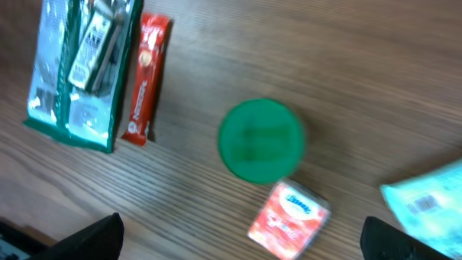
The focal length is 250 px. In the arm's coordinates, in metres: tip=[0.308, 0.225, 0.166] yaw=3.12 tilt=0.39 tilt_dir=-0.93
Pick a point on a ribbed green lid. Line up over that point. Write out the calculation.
Ribbed green lid: at (262, 138)
Going straight down, the gripper lands at: (273, 169)
Gap right in the image ≈ -0.009 m
Gap up in the image ≈ 0.023 m
Image right, in the arm's axes = (cos(yaw), sin(yaw)) = (cos(3.12), sin(3.12)) = (-1.000, 0.022)
Image up, in the arm's axes = (-sin(yaw), cos(yaw)) = (-0.022, -1.000)
Move = gap right · image right + gap up · image up = -0.009 · (-1.000, 0.022) + 0.023 · (-0.022, -1.000) = (0.008, -0.023) m
Goal = tip + move = (0.308, 0.225) + (0.008, -0.023) = (0.316, 0.202) m
Length of the move = √(0.008² + (-0.023)²) = 0.024 m
Lined up already (within 0.02 m)? 0.024 ≥ 0.02, so no
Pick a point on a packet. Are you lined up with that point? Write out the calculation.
Packet: at (294, 215)
Going straight down, the gripper lands at: (273, 169)
Gap right in the image ≈ 0.015 m
Gap up in the image ≈ -0.061 m
Image right, in the arm's axes = (cos(yaw), sin(yaw)) = (cos(3.12), sin(3.12)) = (-1.000, 0.022)
Image up, in the arm's axes = (-sin(yaw), cos(yaw)) = (-0.022, -1.000)
Move = gap right · image right + gap up · image up = 0.015 · (-1.000, 0.022) + (-0.061) · (-0.022, -1.000) = (-0.014, 0.061) m
Goal = tip + move = (0.308, 0.225) + (-0.014, 0.061) = (0.294, 0.286) m
Length of the move = √((-0.014)² + 0.061²) = 0.063 m
Lined up (within 0.02 m)? 0.063 ≥ 0.02, so no
